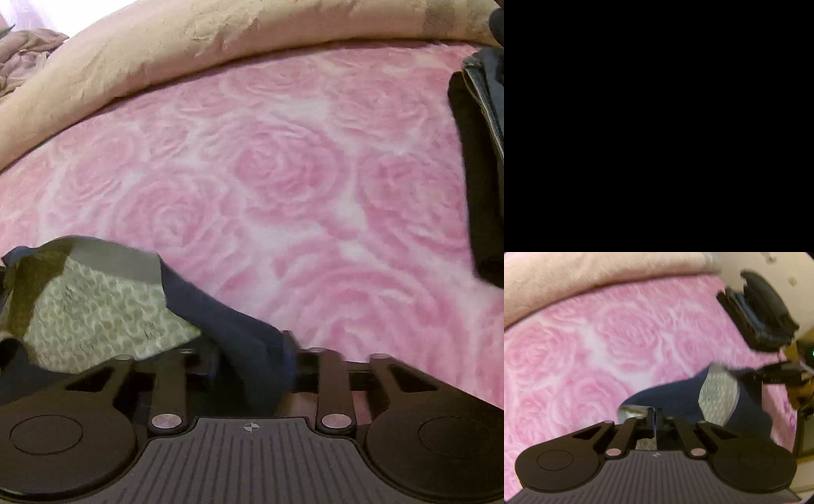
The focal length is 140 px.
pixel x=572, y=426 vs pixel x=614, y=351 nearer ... pixel x=572, y=426
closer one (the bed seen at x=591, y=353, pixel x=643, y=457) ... pixel x=643, y=457
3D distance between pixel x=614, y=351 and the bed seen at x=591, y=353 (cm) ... 3.6
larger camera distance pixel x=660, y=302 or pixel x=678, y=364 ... pixel x=660, y=302
